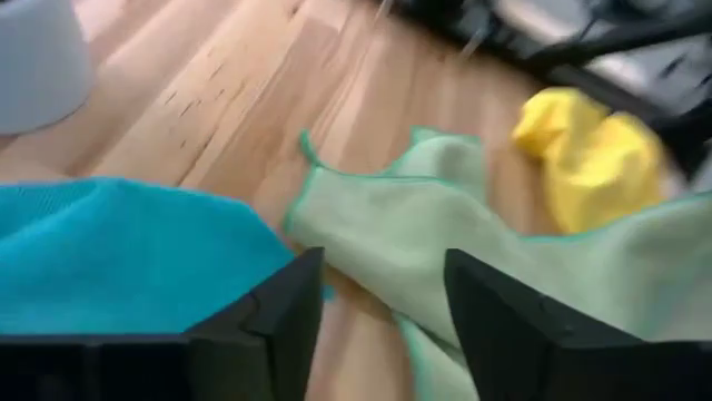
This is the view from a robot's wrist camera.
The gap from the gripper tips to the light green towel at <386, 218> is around 15.5 cm.
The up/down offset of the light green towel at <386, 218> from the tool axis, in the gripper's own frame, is 4.5 cm down.
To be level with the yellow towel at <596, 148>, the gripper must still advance 26.0 cm.
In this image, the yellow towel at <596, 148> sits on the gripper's right.
